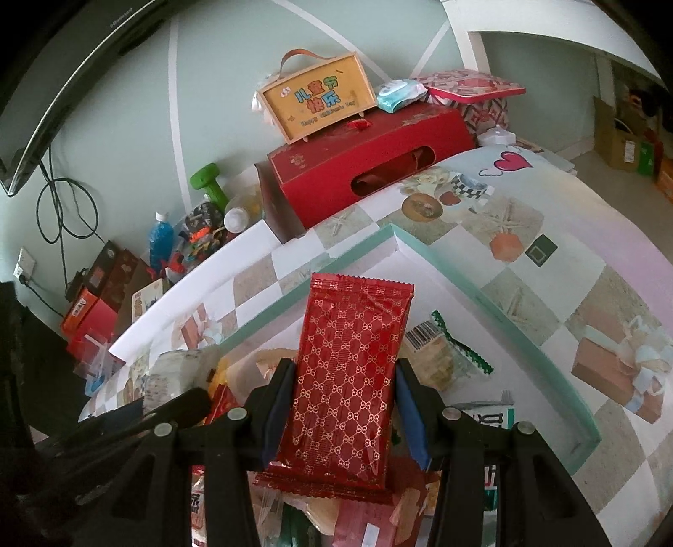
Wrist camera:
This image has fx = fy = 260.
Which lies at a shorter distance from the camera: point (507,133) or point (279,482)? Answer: Of point (507,133) and point (279,482), the camera is closer to point (279,482).
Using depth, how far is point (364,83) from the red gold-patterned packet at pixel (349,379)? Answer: Point (364,83) and the red gold-patterned packet at pixel (349,379) sit about 524 millimeters from each other.
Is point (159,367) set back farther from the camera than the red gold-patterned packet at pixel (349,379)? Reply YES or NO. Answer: YES
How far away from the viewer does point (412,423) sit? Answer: Measured from the camera, point (412,423) is 81 millimeters away.
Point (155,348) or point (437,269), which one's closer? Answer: Comparing point (437,269) and point (155,348), the smaller distance from the camera belongs to point (437,269).
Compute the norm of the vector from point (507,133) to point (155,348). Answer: Point (507,133) and point (155,348) sit about 732 millimeters from each other.
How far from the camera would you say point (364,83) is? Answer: The estimated depth of point (364,83) from the camera is 376 millimeters.
